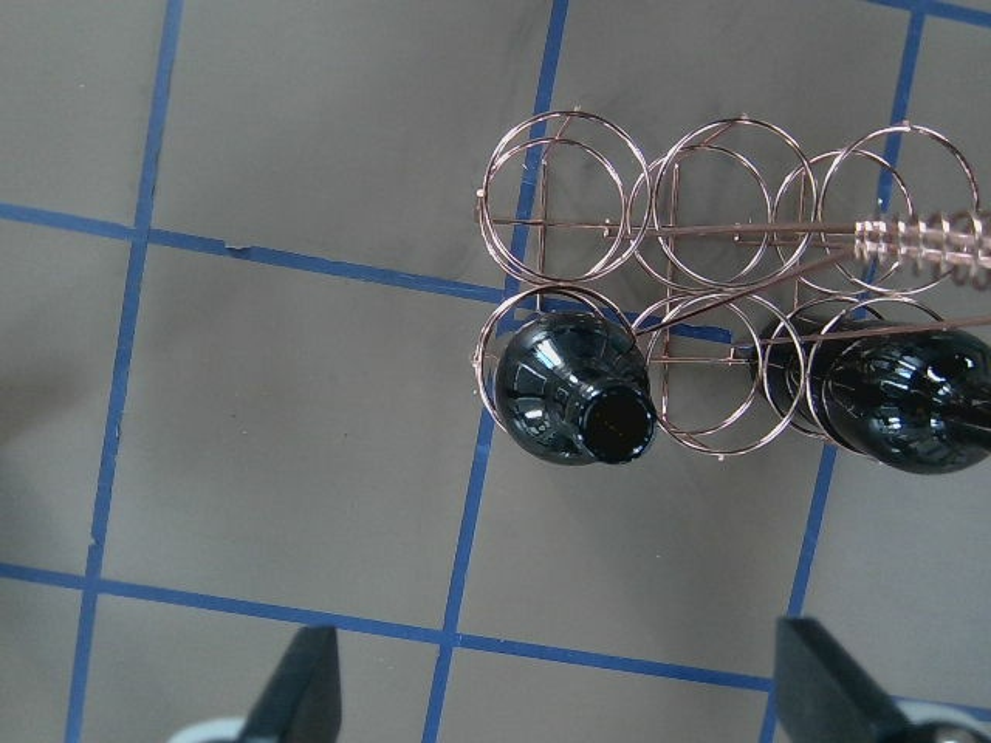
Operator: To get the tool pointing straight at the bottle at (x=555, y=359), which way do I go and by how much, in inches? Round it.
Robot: 0 inches to the right, 2 inches up.
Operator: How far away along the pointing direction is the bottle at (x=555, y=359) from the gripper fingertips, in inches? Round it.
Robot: 6 inches.
